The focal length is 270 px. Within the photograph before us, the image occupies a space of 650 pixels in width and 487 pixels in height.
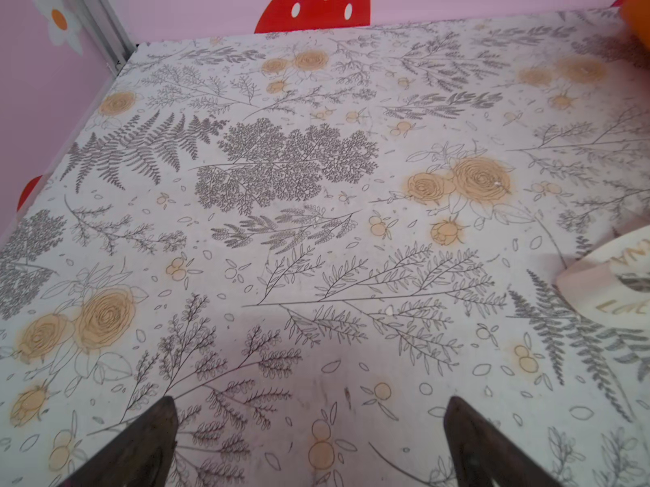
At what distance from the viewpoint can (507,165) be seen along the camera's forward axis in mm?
219

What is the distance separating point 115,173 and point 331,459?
27.3 cm

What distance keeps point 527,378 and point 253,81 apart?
1.090ft

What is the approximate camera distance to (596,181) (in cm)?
20.7

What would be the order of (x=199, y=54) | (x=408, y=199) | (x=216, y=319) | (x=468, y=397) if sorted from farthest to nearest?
1. (x=199, y=54)
2. (x=408, y=199)
3. (x=216, y=319)
4. (x=468, y=397)

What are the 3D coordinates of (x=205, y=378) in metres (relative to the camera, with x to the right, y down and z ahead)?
(-0.069, 0.072, 0.150)

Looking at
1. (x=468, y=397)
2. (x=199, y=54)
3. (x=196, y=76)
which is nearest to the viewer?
(x=468, y=397)

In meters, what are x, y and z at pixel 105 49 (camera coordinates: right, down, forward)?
(-0.306, -0.252, 0.373)

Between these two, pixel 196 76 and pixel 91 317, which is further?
pixel 196 76

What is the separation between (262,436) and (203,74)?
0.34m

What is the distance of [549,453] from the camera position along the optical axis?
0.420 feet

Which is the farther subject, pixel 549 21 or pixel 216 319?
pixel 549 21

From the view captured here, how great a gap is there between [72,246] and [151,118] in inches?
5.69

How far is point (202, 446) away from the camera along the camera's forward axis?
0.13m

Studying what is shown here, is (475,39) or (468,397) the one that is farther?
(475,39)

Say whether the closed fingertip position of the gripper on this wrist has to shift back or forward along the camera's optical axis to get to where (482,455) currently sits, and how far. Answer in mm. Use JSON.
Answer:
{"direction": "back", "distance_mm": 19}

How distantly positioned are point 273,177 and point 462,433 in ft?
0.65

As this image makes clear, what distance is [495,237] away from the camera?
7.38 inches

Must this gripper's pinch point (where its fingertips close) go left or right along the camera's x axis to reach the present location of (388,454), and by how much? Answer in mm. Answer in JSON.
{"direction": "right", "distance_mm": 36}

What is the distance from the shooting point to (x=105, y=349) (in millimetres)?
160

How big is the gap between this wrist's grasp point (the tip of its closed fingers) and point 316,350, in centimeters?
6.4

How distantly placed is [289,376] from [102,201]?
21.1 centimetres

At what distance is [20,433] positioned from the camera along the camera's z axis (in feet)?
0.46

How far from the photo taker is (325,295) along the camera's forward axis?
0.564 ft

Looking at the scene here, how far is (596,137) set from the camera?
22.9 cm

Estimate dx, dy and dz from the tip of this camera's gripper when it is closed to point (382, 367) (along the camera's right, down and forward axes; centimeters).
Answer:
(3.7, 1.0, 5.8)

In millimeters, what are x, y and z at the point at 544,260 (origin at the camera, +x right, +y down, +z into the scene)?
(137, 11, 177)
